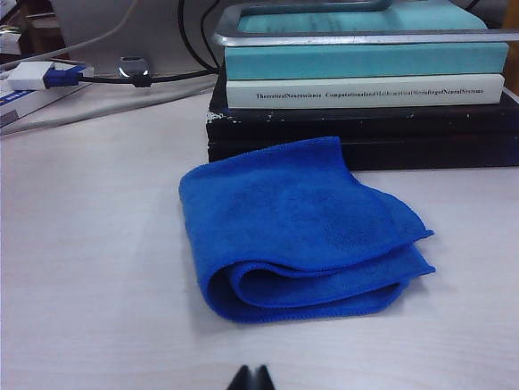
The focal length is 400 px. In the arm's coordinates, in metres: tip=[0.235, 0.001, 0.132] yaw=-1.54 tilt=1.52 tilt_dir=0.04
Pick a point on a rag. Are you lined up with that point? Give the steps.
Rag: at (300, 228)
Where the gripper would land if lowered vertically: below the picture
Error right in the picture ≈ 0.008 m
Error up in the picture ≈ 0.178 m
Picture right, in the arm's axes = (cos(yaw), sin(yaw)) = (cos(-1.54), sin(-1.54)) = (0.031, -1.000)
Picture up, in the arm's axes = (-sin(yaw), cos(yaw)) = (1.000, 0.031)
Move = error right × picture right + error up × picture up = 0.008 × (0.031, -1.000) + 0.178 × (1.000, 0.031) = (0.178, -0.002) m
New position = tip + move = (0.235, 0.001) + (0.178, -0.002) = (0.413, -0.001) m
Distance to move = √(0.178² + (-0.002)²) = 0.178 m
Lined up (within 0.02 m)? 0.178 ≥ 0.02, so no
